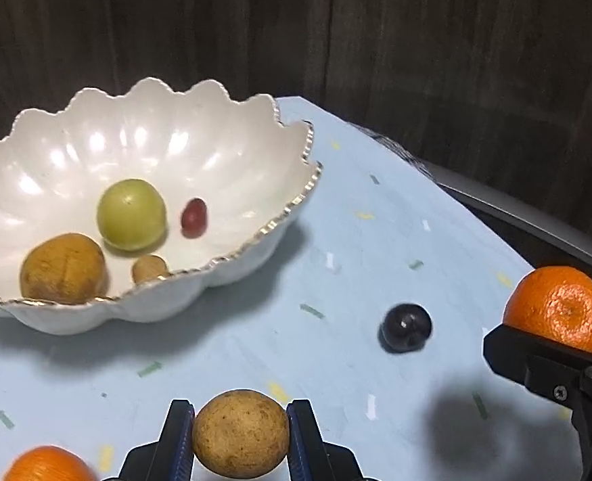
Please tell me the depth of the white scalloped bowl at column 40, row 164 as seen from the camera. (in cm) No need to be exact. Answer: The depth is 31 centimeters.
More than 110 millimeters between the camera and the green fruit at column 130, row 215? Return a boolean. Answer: True
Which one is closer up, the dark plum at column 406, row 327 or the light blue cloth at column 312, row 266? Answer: The dark plum is closest.
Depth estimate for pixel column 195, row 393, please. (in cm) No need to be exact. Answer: Roughly 20 centimeters from the viewpoint.
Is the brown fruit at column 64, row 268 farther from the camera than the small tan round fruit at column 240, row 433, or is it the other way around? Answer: Farther: the brown fruit
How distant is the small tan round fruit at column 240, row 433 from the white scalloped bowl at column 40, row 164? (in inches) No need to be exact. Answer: Roughly 13 inches.
